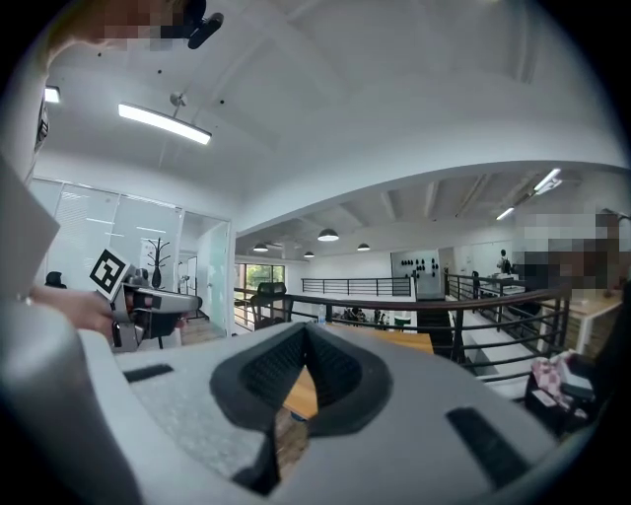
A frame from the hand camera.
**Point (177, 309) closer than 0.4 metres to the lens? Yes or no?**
Yes.

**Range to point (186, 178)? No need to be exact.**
2.3 metres.

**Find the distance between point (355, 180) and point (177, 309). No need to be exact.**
1.8 metres.

